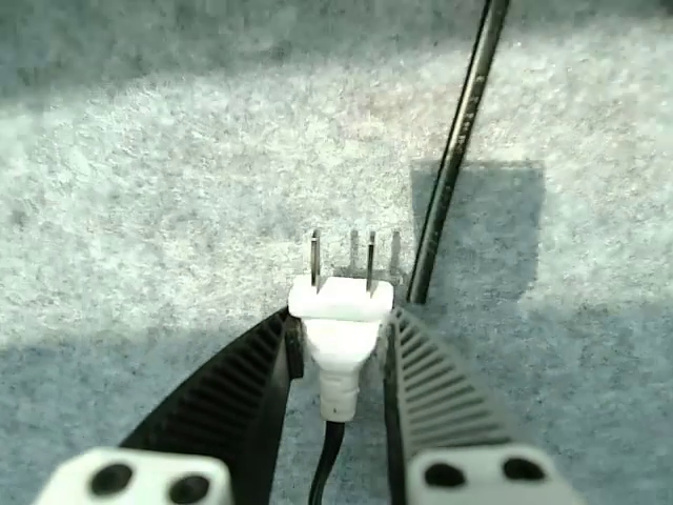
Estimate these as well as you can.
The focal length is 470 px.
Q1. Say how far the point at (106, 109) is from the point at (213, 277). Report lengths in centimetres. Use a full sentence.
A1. The Euclidean distance from the point at (106, 109) to the point at (213, 277) measures 5.8 centimetres.

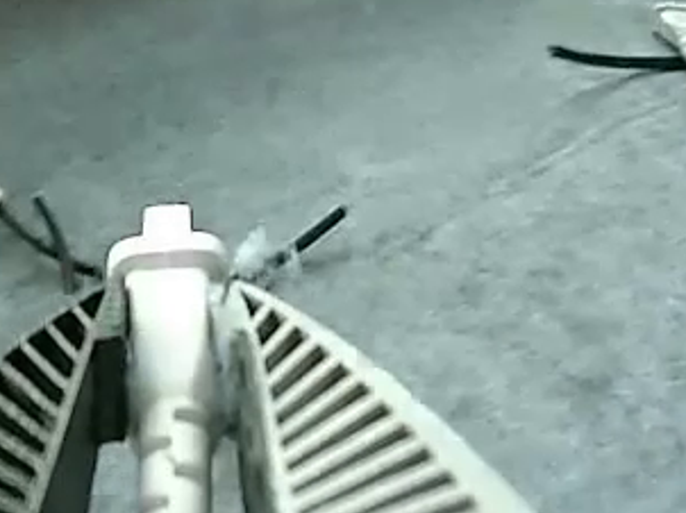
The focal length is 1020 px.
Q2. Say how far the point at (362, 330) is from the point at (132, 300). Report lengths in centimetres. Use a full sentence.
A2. The Euclidean distance from the point at (362, 330) to the point at (132, 300) measures 17.6 centimetres.

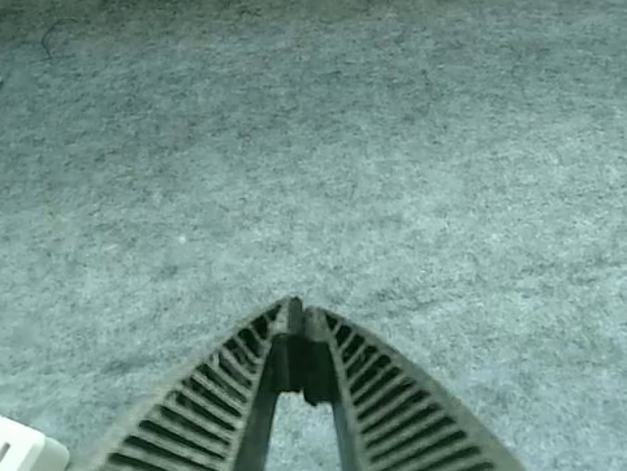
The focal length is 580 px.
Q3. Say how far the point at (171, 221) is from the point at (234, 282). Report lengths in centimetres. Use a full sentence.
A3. The Euclidean distance from the point at (171, 221) to the point at (234, 282) measures 4.2 centimetres.

